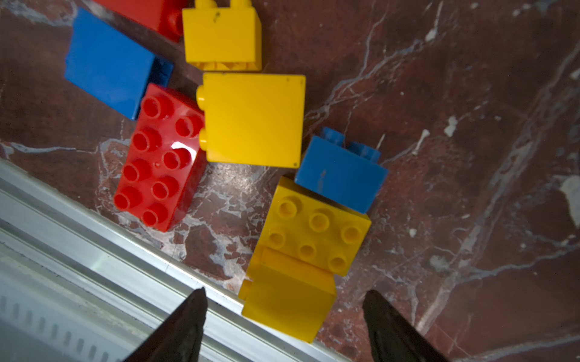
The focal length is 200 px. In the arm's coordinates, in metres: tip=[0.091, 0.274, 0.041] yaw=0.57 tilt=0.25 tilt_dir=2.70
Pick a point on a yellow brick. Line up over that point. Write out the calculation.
Yellow brick: at (288, 301)
Spot straight below the gripper: (281, 293)
Gap right in the image ≈ 0.004 m
Gap up in the image ≈ -0.004 m
Image right, in the arm's axes = (cos(yaw), sin(yaw)) = (cos(0.57), sin(0.57)) = (0.842, 0.540)
Image up, in the arm's axes = (-sin(yaw), cos(yaw)) = (-0.540, 0.842)
Move = gap right × image right + gap up × image up = 0.004 × (0.842, 0.540) + (-0.004) × (-0.540, 0.842) = (0.006, -0.001) m
Target = tip + move = (0.091, 0.274) + (0.006, -0.001) = (0.097, 0.273) m
Length of the move = √(0.006² + (-0.001)²) = 0.006 m
Lined up to begin with (within 0.02 m)? 0.006 < 0.02, so yes
